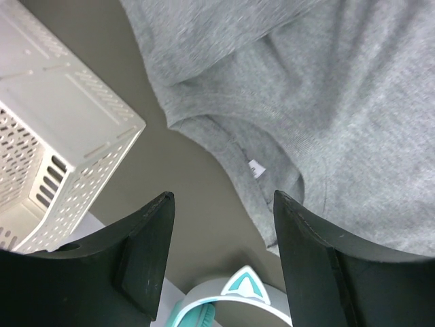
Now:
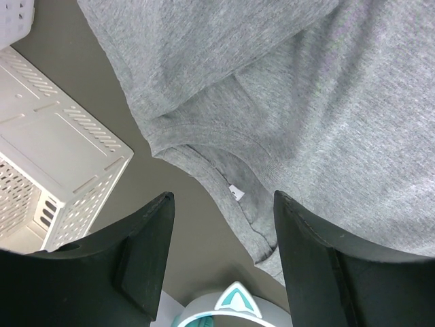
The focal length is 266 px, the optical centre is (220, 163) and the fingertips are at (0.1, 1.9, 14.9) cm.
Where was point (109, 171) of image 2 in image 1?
[121, 139]
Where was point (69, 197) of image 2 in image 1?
[80, 161]
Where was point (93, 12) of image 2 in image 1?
out of view
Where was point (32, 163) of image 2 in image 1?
[40, 121]
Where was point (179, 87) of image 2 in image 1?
[206, 48]
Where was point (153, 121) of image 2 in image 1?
[172, 88]
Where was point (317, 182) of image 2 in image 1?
[343, 160]
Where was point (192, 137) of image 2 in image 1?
[213, 107]
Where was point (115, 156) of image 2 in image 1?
[128, 125]
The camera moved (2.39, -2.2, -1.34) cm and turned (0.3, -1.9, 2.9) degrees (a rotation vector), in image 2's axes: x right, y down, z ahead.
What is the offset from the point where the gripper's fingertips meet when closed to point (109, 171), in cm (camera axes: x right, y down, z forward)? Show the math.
In image 1: (121, 139)
Lens distortion: small
With the camera's turn undone = (121, 139) rotated by (-0.3, 1.9, -2.9) degrees = (130, 145)
Disparity in y = 145 - 171 = -26 px
Pixels from centre = 145 - 163 = -18 px
Depth = (focal length * move down - pixels from centre * move ahead) / disparity = (266 * (-2.2) - (-18) * (-1.34)) / (-26) = (-585.2 - 24.12) / (-26) = -609.32 / (-26) = 23.4 cm
Right of the camera ≈ -9.9 cm
Down from the camera ≈ 0.6 cm
From the fingertips = (right, down, depth) - fingertips = (-9.9, 0.6, 23.4) - (0.1, 1.9, 14.9) = (-10.0, -1.3, 8.5) cm
If I closed now, would that point be between the fingertips? no
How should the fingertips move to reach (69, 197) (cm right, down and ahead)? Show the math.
In image 1: (80, 161)
Lens distortion: small
With the camera's turn undone = (80, 161) rotated by (-0.3, 1.9, -2.9) degrees = (91, 169)
Disparity in y = 169 - 197 = -28 px
Pixels from centre = 169 - 163 = 6 px
Depth = (focal length * move down - pixels from centre * move ahead) / disparity = (266 * (-2.2) - 6 * (-1.34)) / (-28) = (-585.2 - (-8.04)) / (-28) = -577.16 / (-28) = 20.6 cm
Right of the camera = (x - centre x) * depth / focal length = (69 - 220) * 20.6 / 266 = -11.7 cm
Down from the camera = (y - centre y) * depth / focal length = (197 - 163) * 20.6 / 266 = 2.6 cm
From the fingertips = (right, down, depth) - fingertips = (-11.7, 2.6, 20.6) - (0.1, 1.9, 14.9) = (-11.8, 0.7, 5.7) cm
If I closed now, would that point be between the fingertips? no
